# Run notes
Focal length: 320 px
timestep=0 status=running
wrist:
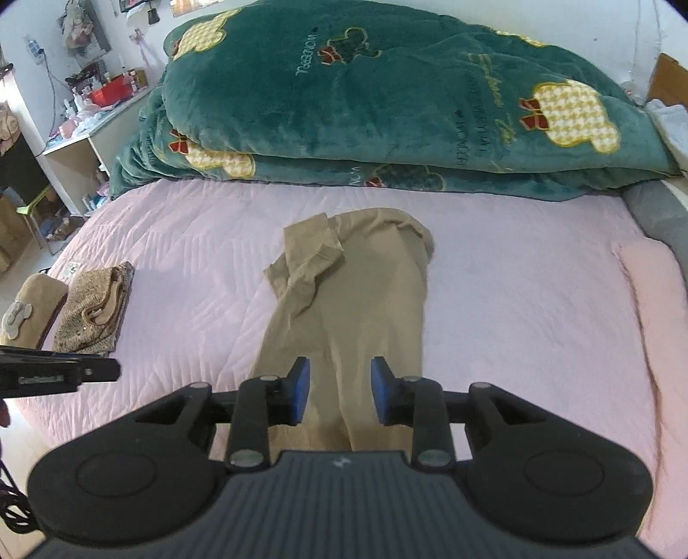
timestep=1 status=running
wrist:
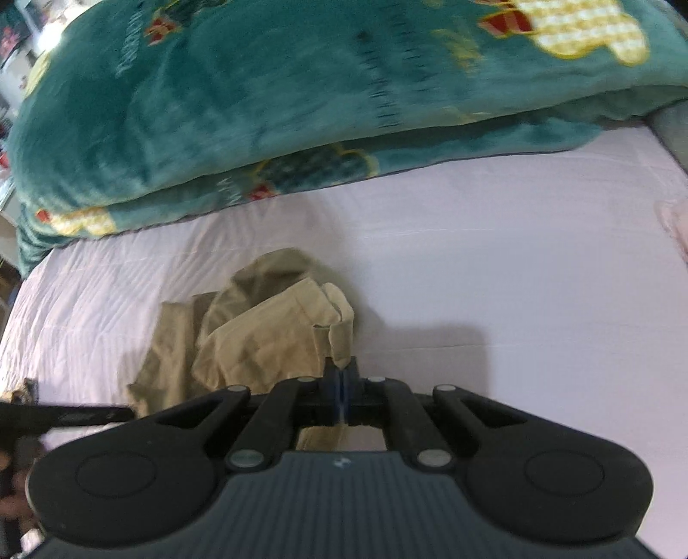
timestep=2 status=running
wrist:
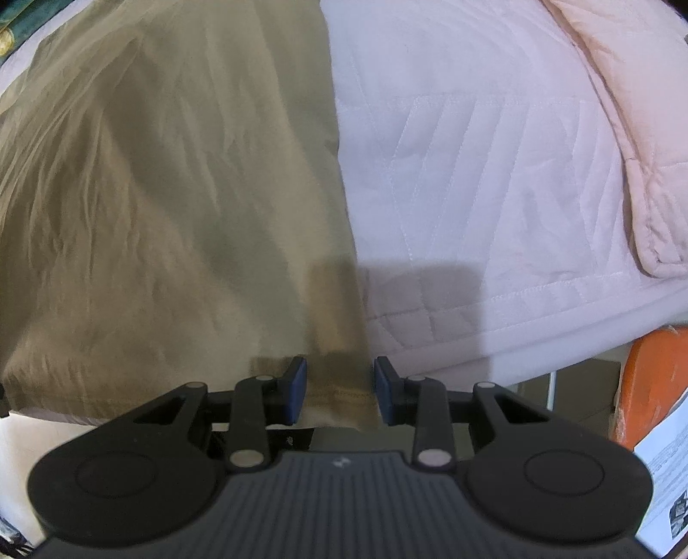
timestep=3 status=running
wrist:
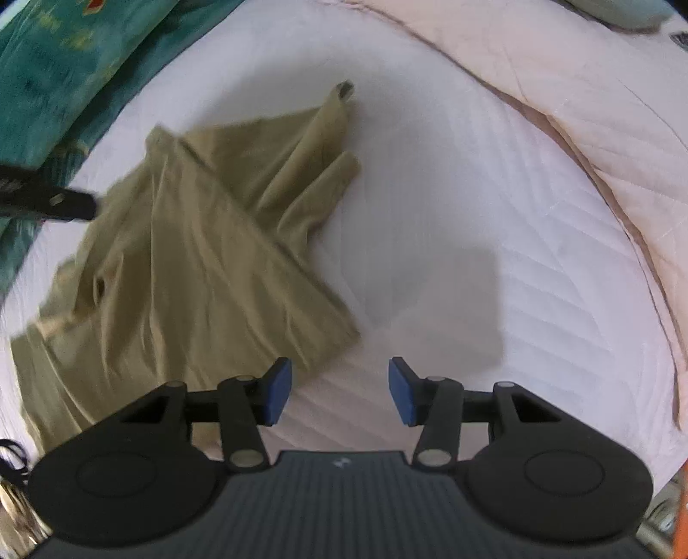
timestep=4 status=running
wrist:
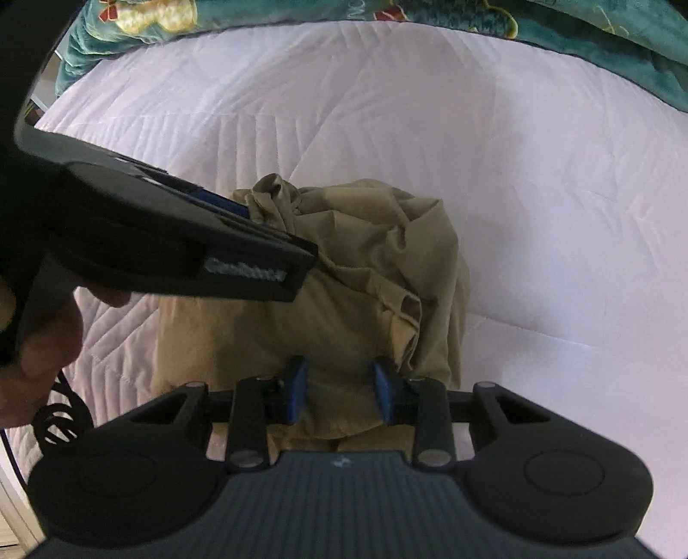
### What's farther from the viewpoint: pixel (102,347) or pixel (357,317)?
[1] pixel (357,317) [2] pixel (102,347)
[2] pixel (102,347)

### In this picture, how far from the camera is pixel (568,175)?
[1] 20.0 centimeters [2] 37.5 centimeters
[1] 20.0 centimeters

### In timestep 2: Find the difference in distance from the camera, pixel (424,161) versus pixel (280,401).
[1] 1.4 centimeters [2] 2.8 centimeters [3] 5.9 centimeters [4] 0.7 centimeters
[3] 5.9 centimeters

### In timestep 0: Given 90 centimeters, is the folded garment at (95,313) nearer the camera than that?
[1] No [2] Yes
[2] Yes

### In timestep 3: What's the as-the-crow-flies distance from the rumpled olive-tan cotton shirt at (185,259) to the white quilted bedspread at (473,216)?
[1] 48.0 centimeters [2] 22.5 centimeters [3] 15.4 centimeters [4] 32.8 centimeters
[2] 22.5 centimeters

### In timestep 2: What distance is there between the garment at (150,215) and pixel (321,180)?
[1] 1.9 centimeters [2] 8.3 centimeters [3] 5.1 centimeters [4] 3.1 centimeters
[2] 8.3 centimeters

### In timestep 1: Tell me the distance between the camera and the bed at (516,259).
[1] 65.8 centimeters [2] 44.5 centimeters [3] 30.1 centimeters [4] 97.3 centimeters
[3] 30.1 centimeters

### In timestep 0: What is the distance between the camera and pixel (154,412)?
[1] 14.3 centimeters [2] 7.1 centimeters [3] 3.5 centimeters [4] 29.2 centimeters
[2] 7.1 centimeters

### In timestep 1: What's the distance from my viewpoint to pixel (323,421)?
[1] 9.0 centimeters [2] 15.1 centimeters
[1] 9.0 centimeters

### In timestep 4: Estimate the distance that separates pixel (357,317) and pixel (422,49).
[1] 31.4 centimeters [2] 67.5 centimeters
[1] 31.4 centimeters

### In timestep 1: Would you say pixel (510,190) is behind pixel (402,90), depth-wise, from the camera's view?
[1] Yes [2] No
[1] Yes

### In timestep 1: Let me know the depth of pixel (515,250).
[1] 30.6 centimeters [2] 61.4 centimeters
[1] 30.6 centimeters

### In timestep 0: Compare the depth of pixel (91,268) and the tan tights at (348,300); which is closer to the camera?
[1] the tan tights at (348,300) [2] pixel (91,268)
[1] the tan tights at (348,300)

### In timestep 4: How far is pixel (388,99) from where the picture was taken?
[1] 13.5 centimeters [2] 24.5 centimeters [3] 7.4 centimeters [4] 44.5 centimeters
[2] 24.5 centimeters

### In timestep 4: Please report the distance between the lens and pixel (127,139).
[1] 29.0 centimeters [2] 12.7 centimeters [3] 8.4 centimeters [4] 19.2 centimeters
[1] 29.0 centimeters

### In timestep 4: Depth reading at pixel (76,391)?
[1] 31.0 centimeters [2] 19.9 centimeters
[2] 19.9 centimeters

